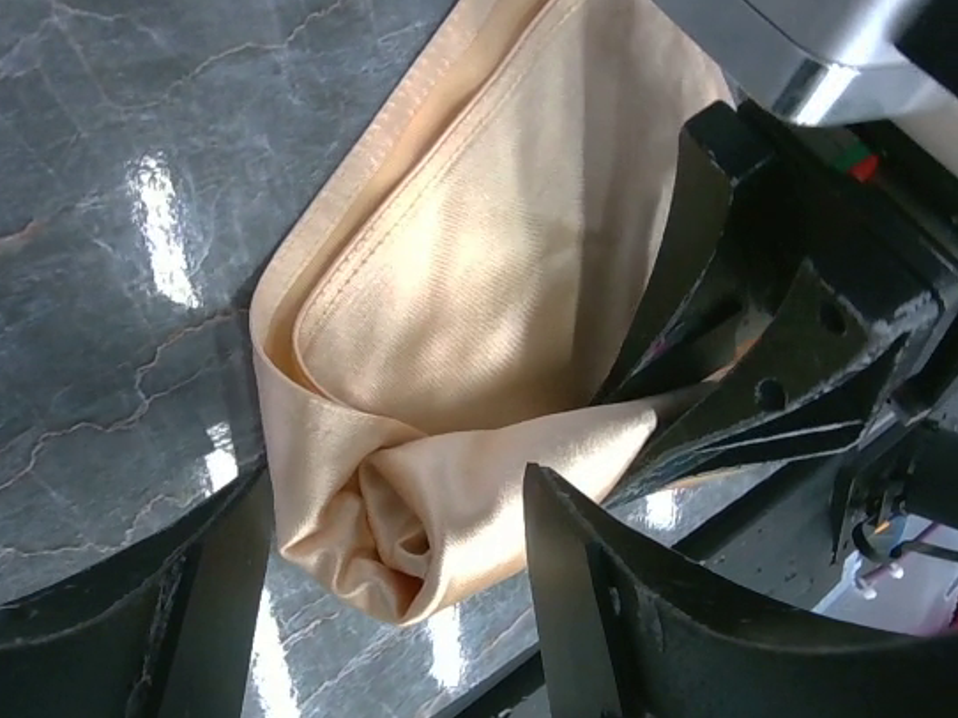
Prompt: Fingertips to the cloth at (442, 308): how far?
Response: 6.1 centimetres.

